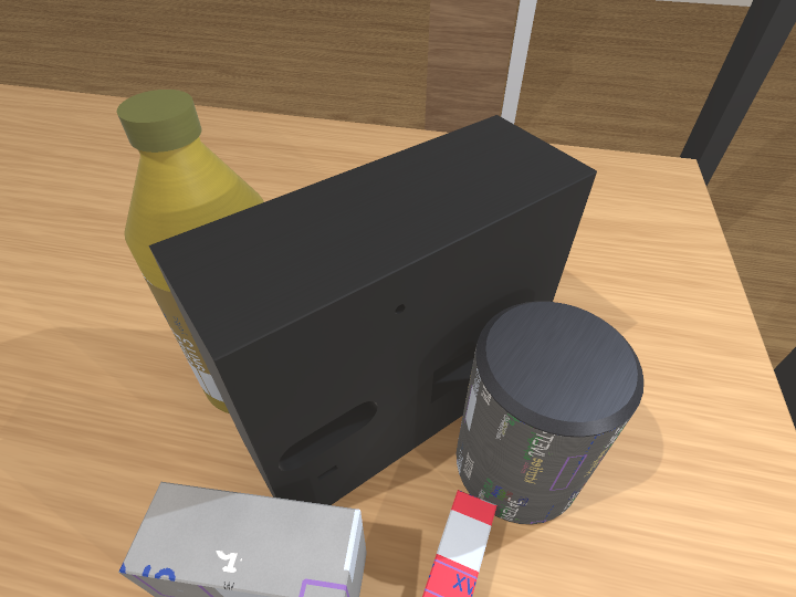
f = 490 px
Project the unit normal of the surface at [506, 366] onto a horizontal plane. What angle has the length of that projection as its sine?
0 degrees
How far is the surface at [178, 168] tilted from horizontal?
63 degrees
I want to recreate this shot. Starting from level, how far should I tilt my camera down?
47 degrees
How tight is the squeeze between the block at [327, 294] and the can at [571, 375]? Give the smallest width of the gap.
0.7 centimetres
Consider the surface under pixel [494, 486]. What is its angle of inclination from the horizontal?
90 degrees
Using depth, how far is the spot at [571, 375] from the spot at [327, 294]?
11.2 centimetres
